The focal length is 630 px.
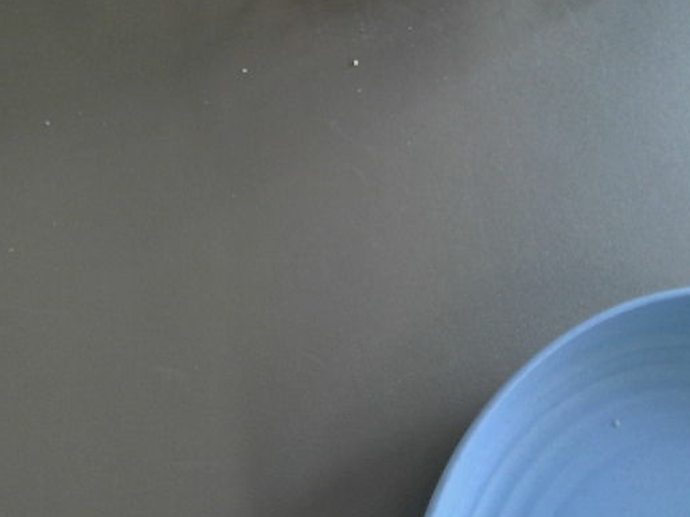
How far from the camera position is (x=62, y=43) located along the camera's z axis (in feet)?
0.696

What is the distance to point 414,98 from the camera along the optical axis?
232 millimetres

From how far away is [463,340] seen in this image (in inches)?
8.27

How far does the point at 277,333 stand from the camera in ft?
0.652

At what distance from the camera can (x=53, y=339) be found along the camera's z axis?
0.608ft

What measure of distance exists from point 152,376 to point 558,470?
0.428ft

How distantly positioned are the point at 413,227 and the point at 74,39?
0.133 m

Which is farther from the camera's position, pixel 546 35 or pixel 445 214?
pixel 546 35

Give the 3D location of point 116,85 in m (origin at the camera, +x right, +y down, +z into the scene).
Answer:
(-0.078, -0.059, 0.212)

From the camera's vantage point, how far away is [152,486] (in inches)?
7.07

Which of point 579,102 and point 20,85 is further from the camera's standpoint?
point 579,102

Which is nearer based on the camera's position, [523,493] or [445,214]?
[523,493]

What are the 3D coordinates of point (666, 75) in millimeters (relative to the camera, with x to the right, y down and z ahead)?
(128, -73, 257)

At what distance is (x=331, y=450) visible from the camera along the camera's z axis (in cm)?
19.2

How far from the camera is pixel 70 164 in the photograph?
0.659 ft

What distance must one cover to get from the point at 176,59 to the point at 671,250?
0.628 feet

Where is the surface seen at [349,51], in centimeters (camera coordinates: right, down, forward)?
(0.1, -7.6, 23.2)

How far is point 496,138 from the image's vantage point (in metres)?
0.234

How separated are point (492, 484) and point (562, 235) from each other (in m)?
0.092

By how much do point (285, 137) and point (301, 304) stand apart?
59mm

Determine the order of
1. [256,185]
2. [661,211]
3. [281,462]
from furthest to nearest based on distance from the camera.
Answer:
1. [661,211]
2. [256,185]
3. [281,462]

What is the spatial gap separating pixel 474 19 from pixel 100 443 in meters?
0.202

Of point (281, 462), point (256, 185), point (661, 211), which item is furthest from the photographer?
point (661, 211)
